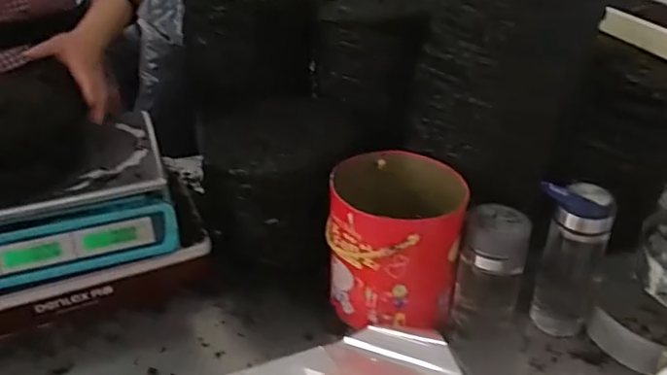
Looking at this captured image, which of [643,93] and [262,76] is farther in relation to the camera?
[262,76]

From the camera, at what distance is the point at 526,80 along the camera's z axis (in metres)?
0.73

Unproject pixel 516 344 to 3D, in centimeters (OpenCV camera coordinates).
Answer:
(23.5, 20.1, 74.8)

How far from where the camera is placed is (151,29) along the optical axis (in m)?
1.76

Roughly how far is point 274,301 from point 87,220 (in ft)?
0.86

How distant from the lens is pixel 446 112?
768 mm

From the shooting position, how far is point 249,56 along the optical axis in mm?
904

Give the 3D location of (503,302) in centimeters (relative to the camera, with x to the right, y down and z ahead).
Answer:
(22.6, 15.3, 77.7)

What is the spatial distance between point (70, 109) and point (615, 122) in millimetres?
747

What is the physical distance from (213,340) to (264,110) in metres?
0.39

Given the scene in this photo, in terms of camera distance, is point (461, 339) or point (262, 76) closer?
point (461, 339)

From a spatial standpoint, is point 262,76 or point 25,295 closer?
point 25,295

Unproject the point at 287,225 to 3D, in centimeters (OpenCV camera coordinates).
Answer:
(-6.3, 5.3, 80.0)

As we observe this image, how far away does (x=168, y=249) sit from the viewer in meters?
0.76

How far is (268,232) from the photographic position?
801 mm

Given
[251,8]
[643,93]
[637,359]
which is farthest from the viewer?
[251,8]

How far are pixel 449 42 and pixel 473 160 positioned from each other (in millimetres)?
157

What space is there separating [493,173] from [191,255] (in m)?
0.42

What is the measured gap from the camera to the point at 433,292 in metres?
0.73

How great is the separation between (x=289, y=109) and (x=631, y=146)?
1.745ft

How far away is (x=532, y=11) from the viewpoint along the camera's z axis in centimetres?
69.2

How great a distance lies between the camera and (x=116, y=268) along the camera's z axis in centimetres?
78.1

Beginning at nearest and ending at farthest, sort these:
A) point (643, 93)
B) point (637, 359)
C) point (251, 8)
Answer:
1. point (637, 359)
2. point (643, 93)
3. point (251, 8)
